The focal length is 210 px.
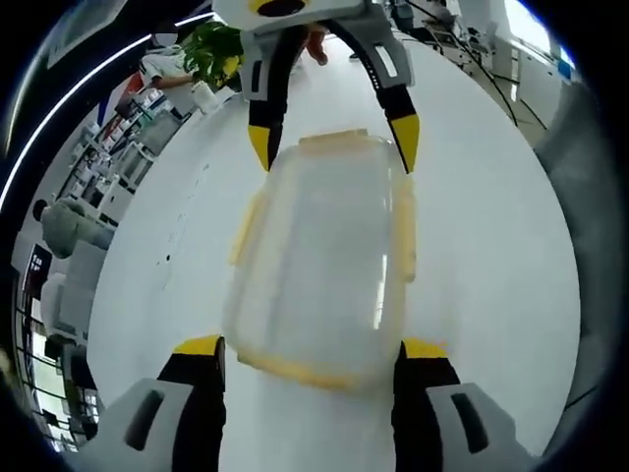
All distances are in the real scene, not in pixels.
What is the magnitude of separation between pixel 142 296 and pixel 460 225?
497 millimetres

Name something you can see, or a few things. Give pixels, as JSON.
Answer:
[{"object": "potted plant", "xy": [210, 49]}, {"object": "white table", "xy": [491, 246]}, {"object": "clear plastic food container", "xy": [324, 257]}]

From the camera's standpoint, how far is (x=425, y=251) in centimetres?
16.3

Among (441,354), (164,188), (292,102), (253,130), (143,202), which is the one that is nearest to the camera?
(441,354)

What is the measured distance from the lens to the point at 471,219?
156 mm

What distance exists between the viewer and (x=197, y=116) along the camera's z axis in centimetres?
75.9

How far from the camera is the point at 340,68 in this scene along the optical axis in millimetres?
435

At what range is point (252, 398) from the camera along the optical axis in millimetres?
154

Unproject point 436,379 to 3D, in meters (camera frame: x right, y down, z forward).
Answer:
(0.052, 0.056, 0.061)

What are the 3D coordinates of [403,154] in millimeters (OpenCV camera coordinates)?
(68, -65, 132)

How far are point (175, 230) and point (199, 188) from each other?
9.5 cm

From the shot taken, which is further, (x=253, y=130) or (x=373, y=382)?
(x=253, y=130)

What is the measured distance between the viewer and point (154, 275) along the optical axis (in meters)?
0.296

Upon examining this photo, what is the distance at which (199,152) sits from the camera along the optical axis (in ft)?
1.497

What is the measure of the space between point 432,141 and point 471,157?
56mm

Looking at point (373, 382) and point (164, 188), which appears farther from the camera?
point (164, 188)

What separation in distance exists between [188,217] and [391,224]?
0.331m

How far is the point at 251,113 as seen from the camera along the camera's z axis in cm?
14.4
